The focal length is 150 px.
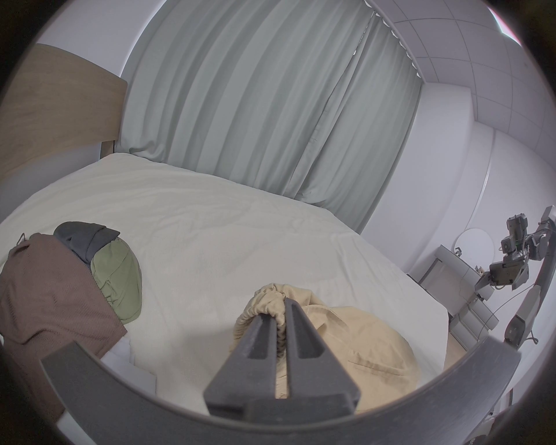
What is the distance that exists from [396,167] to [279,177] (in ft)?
5.377

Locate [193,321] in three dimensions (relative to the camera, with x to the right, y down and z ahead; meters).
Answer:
(-0.136, 0.158, 0.194)

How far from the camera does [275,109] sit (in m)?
0.946

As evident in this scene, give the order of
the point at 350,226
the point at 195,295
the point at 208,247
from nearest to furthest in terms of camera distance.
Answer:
the point at 195,295, the point at 208,247, the point at 350,226

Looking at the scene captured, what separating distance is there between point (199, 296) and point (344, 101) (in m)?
1.606

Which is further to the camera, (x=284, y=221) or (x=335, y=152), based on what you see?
(x=335, y=152)

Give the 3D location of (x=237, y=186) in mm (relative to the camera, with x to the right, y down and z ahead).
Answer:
(-288, -260, 1032)

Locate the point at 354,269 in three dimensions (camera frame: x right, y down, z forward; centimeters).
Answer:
(32.2, 19.7, 57.8)

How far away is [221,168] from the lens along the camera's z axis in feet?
3.445

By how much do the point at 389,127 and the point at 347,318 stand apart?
2.051 m

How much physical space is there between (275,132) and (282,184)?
44.9cm

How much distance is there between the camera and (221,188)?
83.9 centimetres

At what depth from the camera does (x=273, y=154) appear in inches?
45.30

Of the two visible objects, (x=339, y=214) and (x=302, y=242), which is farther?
(x=339, y=214)

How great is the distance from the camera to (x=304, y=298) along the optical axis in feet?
0.343

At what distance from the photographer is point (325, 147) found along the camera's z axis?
1257 millimetres

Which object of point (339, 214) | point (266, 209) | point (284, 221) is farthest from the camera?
point (339, 214)

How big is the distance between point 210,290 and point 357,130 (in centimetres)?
169.6

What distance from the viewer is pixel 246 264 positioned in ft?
1.225

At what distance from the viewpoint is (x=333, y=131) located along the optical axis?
119.1 centimetres

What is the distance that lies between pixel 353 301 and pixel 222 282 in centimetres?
37.1

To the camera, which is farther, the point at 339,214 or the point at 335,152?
the point at 339,214

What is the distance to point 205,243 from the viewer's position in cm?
37.4
